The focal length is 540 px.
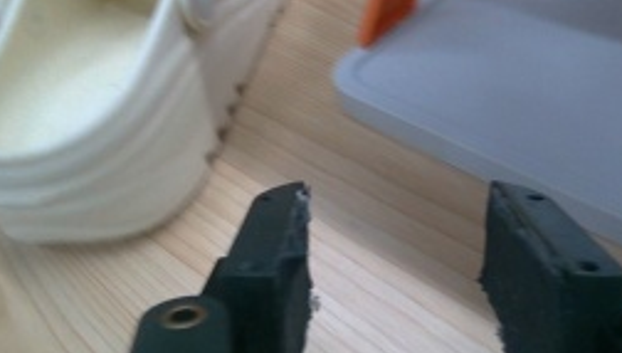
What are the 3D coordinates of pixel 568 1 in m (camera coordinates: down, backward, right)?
(-0.087, -0.258, 0.128)

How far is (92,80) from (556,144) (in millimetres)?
200

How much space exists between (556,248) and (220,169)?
175 mm

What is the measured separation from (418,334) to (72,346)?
0.383 feet

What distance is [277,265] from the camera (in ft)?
0.249

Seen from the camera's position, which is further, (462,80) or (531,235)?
(462,80)

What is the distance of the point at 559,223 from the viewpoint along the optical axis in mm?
82

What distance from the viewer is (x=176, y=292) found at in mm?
194

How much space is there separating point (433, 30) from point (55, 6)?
0.175 meters

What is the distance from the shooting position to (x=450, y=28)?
259mm

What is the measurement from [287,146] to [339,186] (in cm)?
3.5

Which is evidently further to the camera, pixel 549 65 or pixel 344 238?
pixel 549 65

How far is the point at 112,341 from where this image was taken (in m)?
0.185

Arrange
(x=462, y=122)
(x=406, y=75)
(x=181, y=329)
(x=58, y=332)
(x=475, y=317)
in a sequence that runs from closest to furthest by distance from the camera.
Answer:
(x=181, y=329)
(x=475, y=317)
(x=58, y=332)
(x=462, y=122)
(x=406, y=75)

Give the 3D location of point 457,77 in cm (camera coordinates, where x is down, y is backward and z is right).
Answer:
(-4.3, -23.4, 6.5)

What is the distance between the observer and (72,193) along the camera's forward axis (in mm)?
187

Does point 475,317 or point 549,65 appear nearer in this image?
point 475,317

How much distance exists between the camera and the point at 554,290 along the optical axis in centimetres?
7.1

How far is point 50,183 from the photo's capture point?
0.183 meters

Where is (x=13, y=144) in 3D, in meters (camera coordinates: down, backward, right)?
(-0.012, -0.209, -0.110)

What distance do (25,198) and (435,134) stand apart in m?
0.148

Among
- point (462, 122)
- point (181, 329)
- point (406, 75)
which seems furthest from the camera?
point (406, 75)

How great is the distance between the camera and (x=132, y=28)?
0.286 m
